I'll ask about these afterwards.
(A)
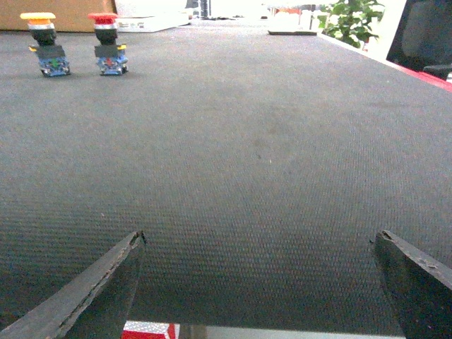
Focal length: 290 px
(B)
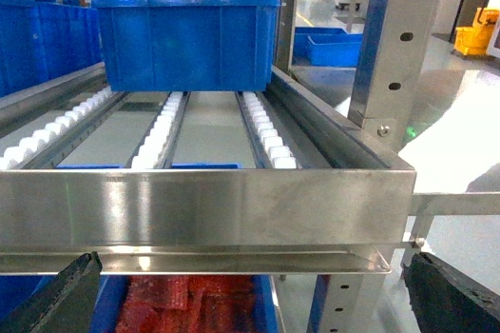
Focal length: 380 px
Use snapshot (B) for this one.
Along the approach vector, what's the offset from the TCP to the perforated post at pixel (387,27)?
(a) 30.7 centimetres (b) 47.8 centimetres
a

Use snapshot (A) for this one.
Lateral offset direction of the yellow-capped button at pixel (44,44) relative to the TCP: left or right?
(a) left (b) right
a

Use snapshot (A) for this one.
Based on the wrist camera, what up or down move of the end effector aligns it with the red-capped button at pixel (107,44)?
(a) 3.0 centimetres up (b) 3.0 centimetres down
a

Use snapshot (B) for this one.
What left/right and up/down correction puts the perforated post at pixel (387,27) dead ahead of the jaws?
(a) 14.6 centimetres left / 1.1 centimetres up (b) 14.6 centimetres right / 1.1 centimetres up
b

